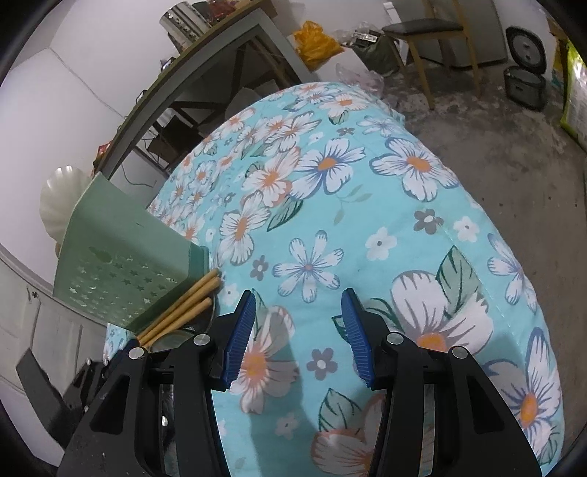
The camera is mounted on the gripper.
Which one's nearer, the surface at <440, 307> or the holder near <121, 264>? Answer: The surface at <440, 307> and the holder near <121, 264> differ in depth, and the closer of them is the surface at <440, 307>.
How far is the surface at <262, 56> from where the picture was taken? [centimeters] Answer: The estimated depth of the surface at <262, 56> from the camera is 100.6 cm.
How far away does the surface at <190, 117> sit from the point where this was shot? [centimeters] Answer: The surface at <190, 117> is at a depth of 151.2 cm.
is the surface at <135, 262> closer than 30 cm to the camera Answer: Yep
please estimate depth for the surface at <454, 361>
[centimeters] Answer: Looking through the camera, the surface at <454, 361> is about 5.6 cm away.
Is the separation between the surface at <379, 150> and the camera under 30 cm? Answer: Yep
